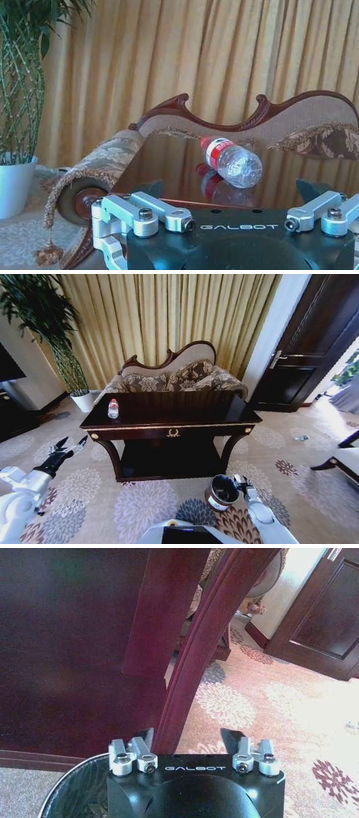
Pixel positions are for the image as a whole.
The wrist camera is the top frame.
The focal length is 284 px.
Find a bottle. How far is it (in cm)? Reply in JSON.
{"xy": [231, 160], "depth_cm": 48.3}
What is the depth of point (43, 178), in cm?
235.9
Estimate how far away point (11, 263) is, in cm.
135.8
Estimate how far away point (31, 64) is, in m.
1.713
